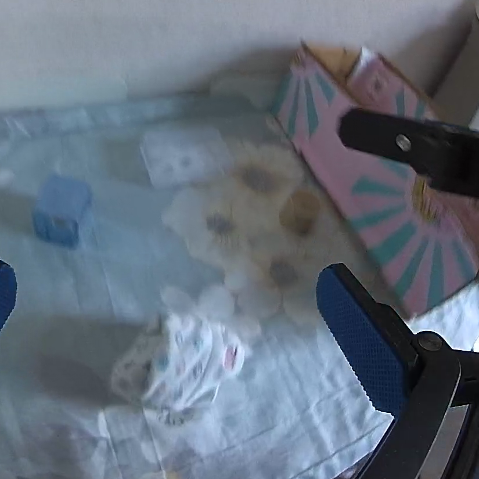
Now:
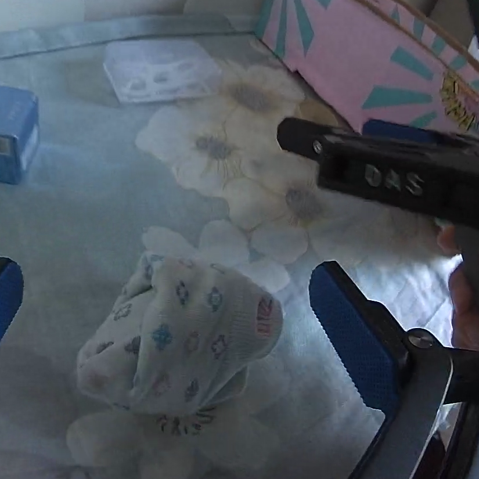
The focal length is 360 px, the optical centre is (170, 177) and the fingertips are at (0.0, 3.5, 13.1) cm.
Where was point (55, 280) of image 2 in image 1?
[99, 319]
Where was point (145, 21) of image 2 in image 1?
[177, 102]
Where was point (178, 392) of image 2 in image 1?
[170, 397]
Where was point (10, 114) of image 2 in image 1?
[72, 201]
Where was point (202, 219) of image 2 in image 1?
[204, 281]
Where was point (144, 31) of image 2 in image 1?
[176, 112]
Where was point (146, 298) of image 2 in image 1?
[159, 341]
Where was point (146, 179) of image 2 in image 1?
[166, 249]
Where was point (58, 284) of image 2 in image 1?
[101, 322]
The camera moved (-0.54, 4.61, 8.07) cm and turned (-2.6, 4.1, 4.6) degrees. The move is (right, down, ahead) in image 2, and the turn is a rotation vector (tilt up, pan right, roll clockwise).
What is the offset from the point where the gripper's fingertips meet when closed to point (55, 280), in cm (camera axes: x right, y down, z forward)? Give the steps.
In image 1: (99, 319)
Lens distortion: large, but it has little effect on this depth
Corrected for the turn = (99, 319) rotated by (2.6, -4.1, -4.6) degrees = (84, 309)
Parallax in x = 84 - 55 = 29 px
Pixels from centre = 84 - 170 = -86 px
Depth = (focal length × move right - pixels from centre × move ahead) / parallax = (360 × (-0.54) - (-86) × 8.07) / 29 = (-194.4 - (-694.02)) / 29 = 499.62 / 29 = 17.2 cm
Right of the camera ≈ -5.9 cm
Down from the camera ≈ 5.3 cm
From the fingertips = (right, down, depth) - fingertips = (-5.9, 5.3, 17.2) - (0.0, 3.5, 13.1) = (-5.9, 1.8, 4.1) cm
Would the fingertips close on that exact spot? no
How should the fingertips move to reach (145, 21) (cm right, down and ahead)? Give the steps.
In image 1: (177, 102)
Lens distortion: too large to triangulate
Depth ≈ 31.6 cm
Right of the camera ≈ -2.3 cm
Down from the camera ≈ -14.7 cm
From the fingertips = (right, down, depth) - fingertips = (-2.3, -14.7, 31.6) - (0.0, 3.5, 13.1) = (-2.3, -18.2, 18.5) cm
Would the fingertips close on that exact spot? no
